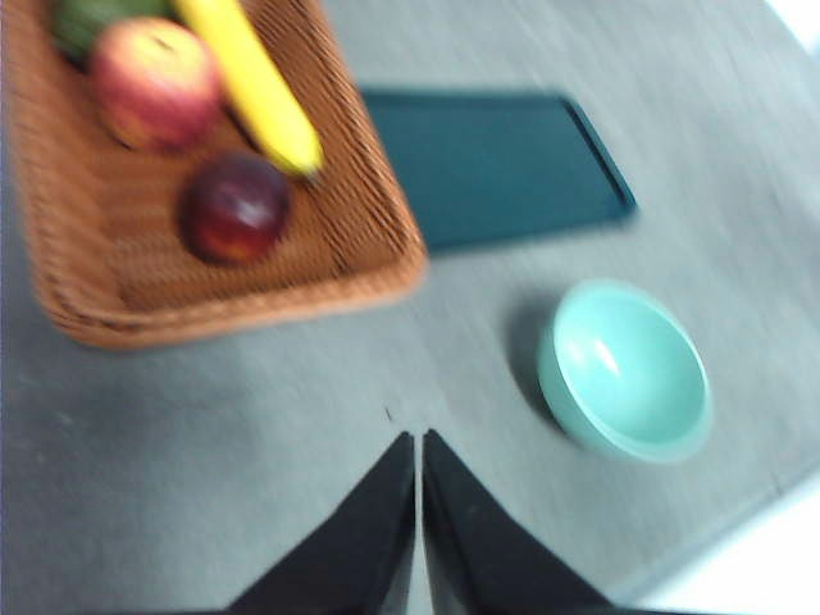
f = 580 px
**Question:** gripper aperture needed for the plum?
A: 2.3 in
B: 1.1 in
**Answer:** A

**Question:** Between the banana and the plum, what's closest to the camera?
A: the banana
B: the plum
**Answer:** B

**Question:** Please estimate how far the red-orange fruit at pixel (x=155, y=80) lies from the banana at pixel (x=253, y=83).
A: 2.7 in
B: 4.2 in
**Answer:** A

**Question:** the depth at the wicker basket?
A: 1.6 in
B: 14.1 in
C: 6.8 in
D: 3.3 in
**Answer:** B

